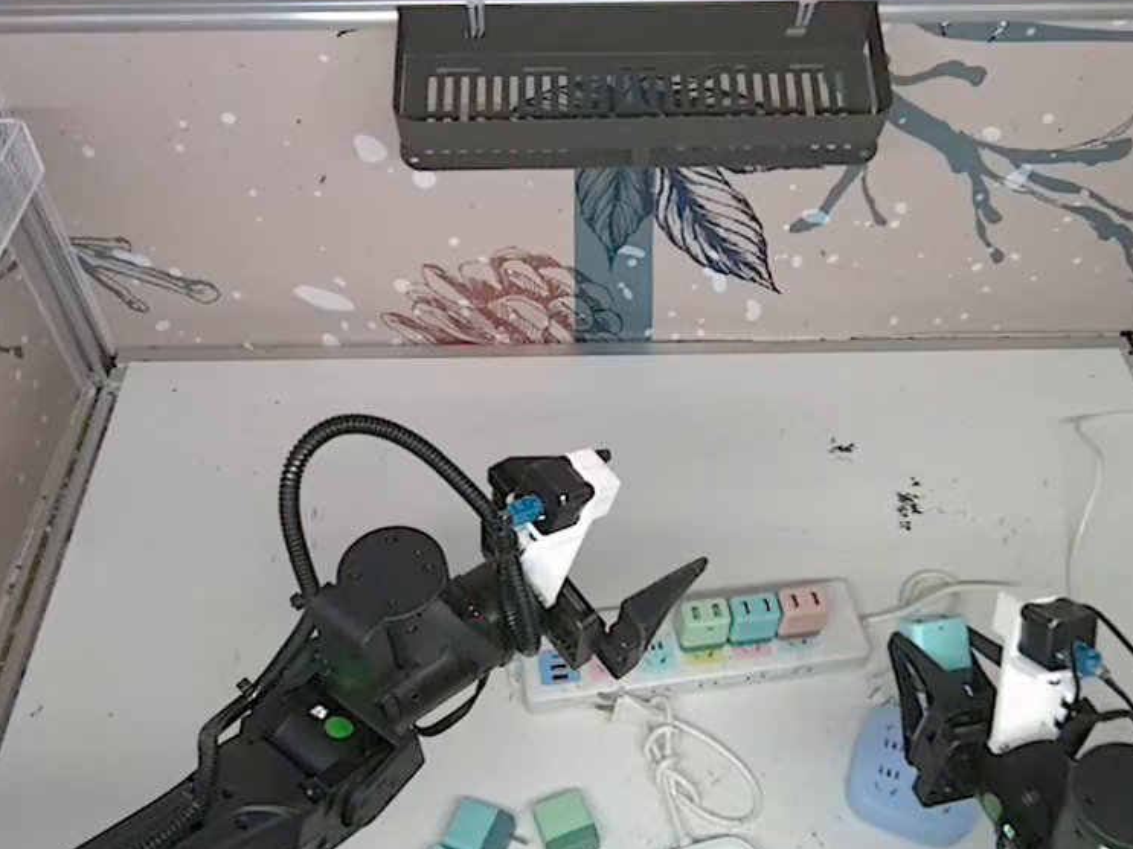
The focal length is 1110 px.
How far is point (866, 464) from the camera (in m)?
1.13
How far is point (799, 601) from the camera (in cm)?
94.2
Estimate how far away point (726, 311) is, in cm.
124.8
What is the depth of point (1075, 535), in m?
1.05
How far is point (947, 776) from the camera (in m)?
0.64
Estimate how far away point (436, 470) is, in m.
0.58
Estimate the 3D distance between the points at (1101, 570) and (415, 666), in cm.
73.7
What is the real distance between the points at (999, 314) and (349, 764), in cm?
94.4
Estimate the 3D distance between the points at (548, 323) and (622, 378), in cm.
10.5
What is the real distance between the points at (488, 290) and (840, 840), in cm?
66.9
